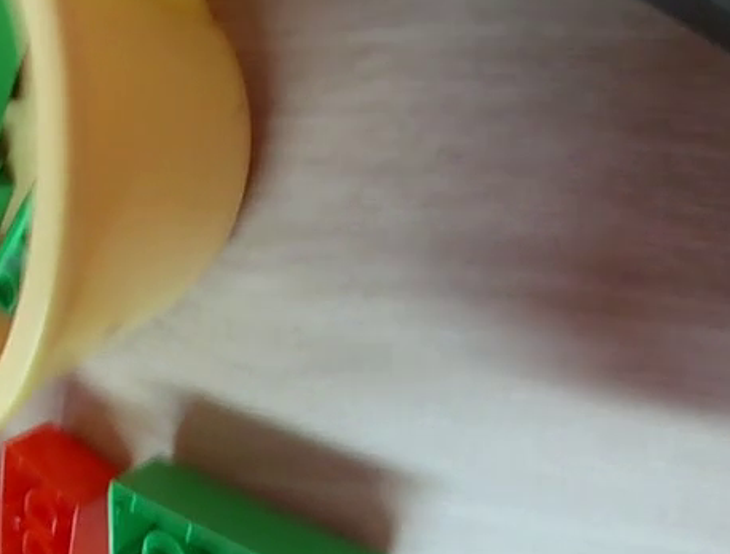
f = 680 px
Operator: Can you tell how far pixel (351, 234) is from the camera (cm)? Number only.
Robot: 13
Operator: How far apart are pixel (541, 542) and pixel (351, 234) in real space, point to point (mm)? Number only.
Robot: 73
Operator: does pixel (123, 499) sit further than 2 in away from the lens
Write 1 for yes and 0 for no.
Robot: 1
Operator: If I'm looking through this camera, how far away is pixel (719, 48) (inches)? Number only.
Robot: 4
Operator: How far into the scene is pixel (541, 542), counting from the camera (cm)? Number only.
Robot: 13
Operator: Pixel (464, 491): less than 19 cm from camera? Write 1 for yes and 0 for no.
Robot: 1
